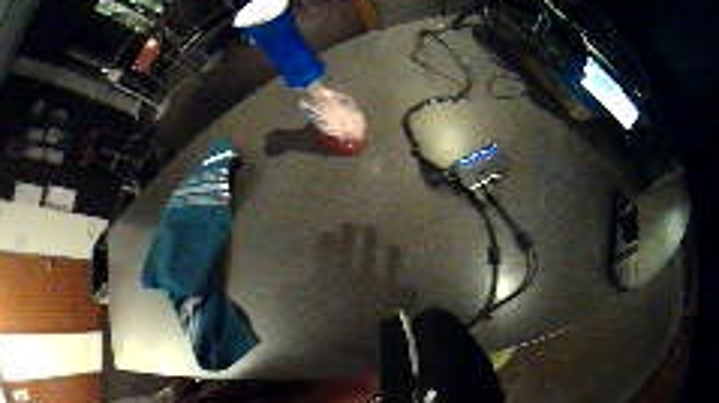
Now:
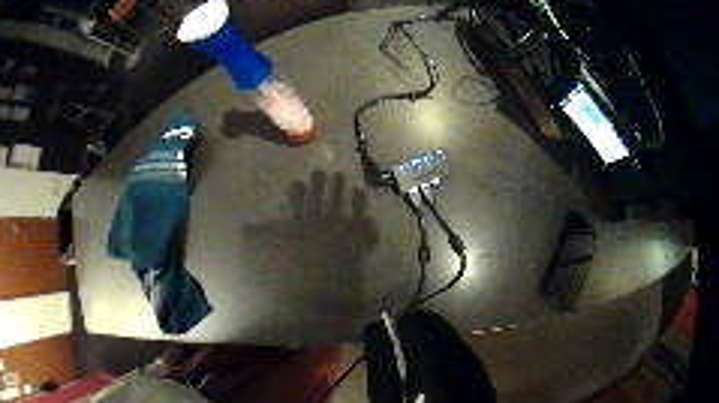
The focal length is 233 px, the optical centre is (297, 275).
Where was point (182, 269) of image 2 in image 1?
[224, 297]
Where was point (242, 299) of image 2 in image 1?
[290, 327]
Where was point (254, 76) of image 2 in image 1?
[306, 76]
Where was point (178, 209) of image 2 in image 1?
[221, 232]
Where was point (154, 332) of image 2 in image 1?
[191, 367]
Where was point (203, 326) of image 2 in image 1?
[248, 360]
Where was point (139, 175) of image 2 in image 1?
[180, 200]
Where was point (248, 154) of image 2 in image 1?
[294, 170]
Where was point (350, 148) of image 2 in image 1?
[404, 152]
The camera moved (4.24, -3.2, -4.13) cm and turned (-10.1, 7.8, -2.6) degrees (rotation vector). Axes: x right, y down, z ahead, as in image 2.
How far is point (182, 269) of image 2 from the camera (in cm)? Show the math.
Match in image 1: (224, 297)
Lens distortion: too large to triangulate
Depth ≈ 48.1 cm
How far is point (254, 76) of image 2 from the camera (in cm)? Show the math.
Match in image 1: (306, 76)
Lens distortion: too large to triangulate
Depth ≈ 20.0 cm
